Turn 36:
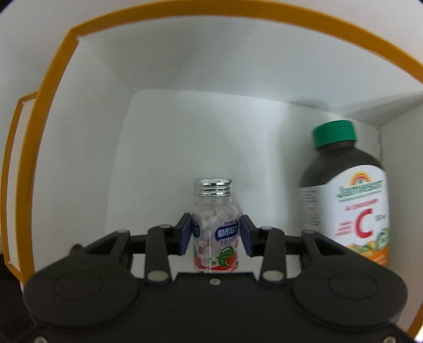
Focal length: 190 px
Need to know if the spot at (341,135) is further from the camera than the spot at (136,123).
no
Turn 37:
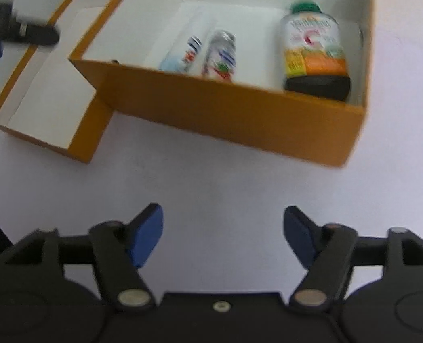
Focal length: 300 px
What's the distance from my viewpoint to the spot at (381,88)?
The spot at (381,88) sits about 30.4 cm away.
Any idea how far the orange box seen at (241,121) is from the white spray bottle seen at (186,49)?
About 17.1 cm, straight-line.
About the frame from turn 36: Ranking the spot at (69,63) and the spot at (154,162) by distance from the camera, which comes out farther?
the spot at (154,162)
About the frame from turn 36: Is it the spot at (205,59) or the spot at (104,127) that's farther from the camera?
My answer is the spot at (104,127).
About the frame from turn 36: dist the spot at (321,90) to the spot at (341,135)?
It comes to 4.2 cm.
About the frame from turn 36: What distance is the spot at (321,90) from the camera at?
Roughly 13.8 cm from the viewpoint.
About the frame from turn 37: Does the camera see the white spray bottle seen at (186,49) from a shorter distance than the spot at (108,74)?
no
